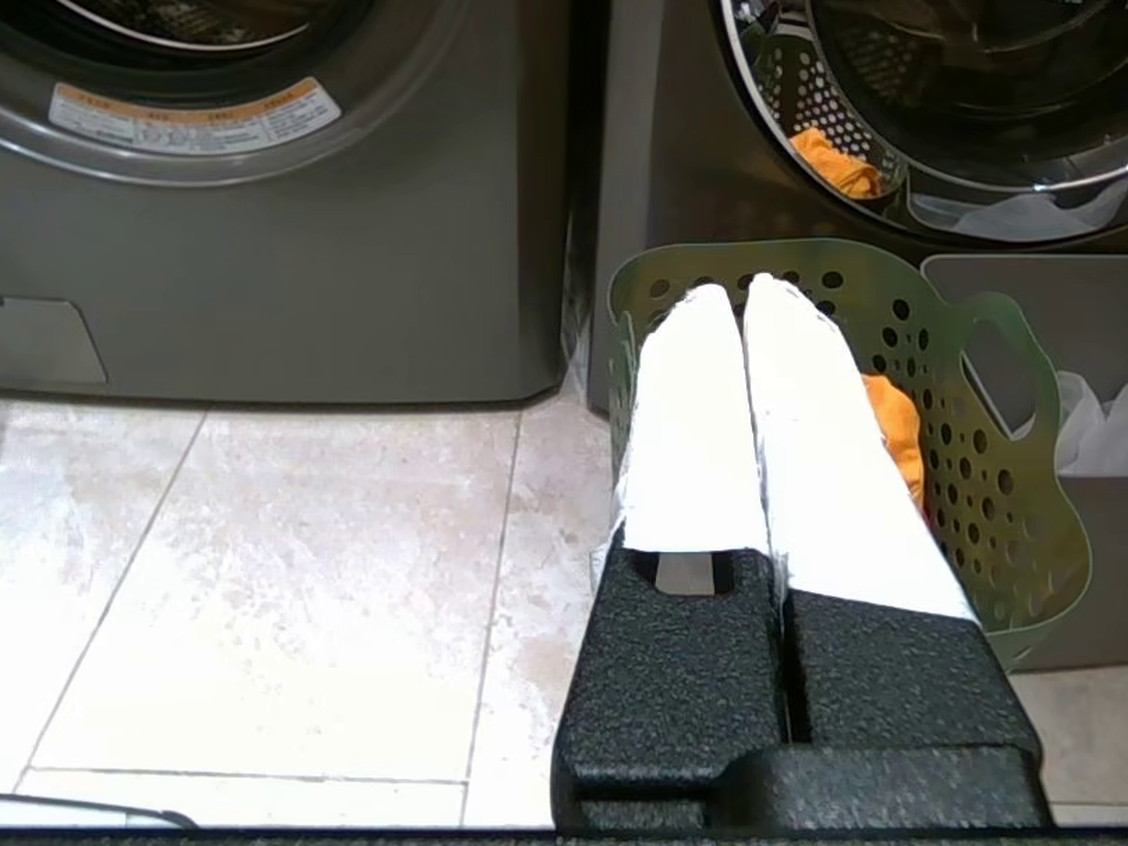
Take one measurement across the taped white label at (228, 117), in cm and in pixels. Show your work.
True span ~ 24.9 cm
Endpoints: (52, 121), (340, 115)
Span in the image = sqrt((340 - 52)**2 + (121 - 115)**2) = 288 px
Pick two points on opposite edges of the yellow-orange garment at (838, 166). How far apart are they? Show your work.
True span ~ 9.6 cm
Endpoints: (793, 135), (879, 195)
Span in the image = sqrt((879 - 793)**2 + (195 - 135)**2) = 105 px
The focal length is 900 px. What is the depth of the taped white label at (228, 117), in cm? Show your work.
Distance from the camera = focal length * true span / span in the image = 900 * 24.9 / 288 = 77.8 cm
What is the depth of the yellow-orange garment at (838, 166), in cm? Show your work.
Distance from the camera = focal length * true span / span in the image = 900 * 9.6 / 105 = 82.3 cm
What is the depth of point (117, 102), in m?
0.775
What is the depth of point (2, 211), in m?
0.797
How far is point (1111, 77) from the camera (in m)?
0.762
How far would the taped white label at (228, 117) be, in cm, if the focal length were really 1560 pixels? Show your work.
Distance from the camera = focal length * true span / span in the image = 1560 * 24.9 / 288 = 134.9 cm
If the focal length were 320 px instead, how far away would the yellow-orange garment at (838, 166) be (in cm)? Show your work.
Distance from the camera = focal length * true span / span in the image = 320 * 9.6 / 105 = 29.3 cm
